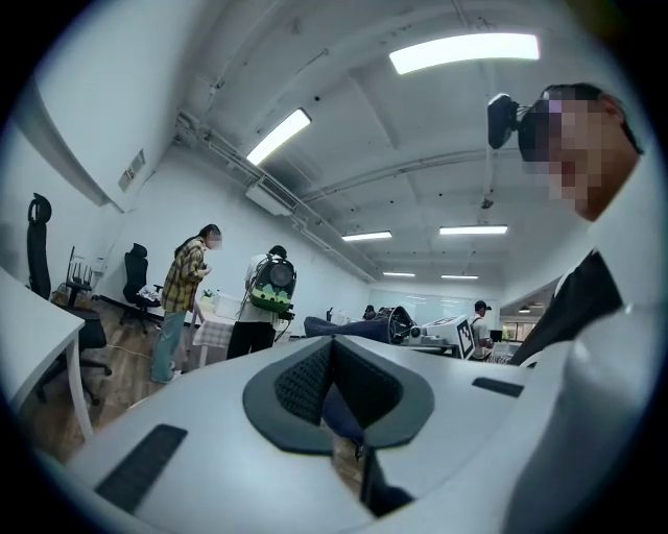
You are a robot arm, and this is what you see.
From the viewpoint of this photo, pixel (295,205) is 3.14 m away.
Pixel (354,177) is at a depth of 2.67 m.
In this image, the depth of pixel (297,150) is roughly 2.30 m.
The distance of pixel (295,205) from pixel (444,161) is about 2.78 m.
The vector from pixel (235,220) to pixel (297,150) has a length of 1.78 m.
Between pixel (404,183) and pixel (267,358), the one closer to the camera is pixel (267,358).
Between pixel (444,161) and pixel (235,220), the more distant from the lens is pixel (235,220).
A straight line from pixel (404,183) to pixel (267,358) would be 3.24 m long.
